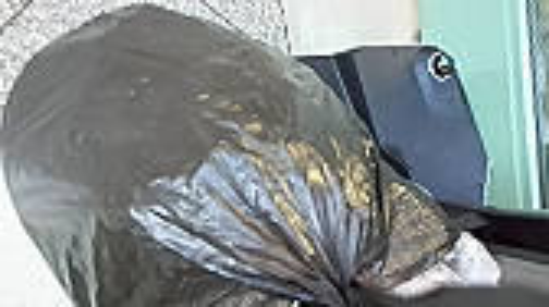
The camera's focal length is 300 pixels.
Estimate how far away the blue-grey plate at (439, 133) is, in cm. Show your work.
True size ≈ 36.2 cm
Endpoints: (363, 46), (485, 186)
Apparent size = √((485 - 363)² + (186 - 46)²) = 186 px
Depth = focal length · true size / apparent size = 300 · 36.2 / 186 = 58.4 cm
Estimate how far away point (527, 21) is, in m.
0.82
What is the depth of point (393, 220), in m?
0.14
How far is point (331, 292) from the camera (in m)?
0.12
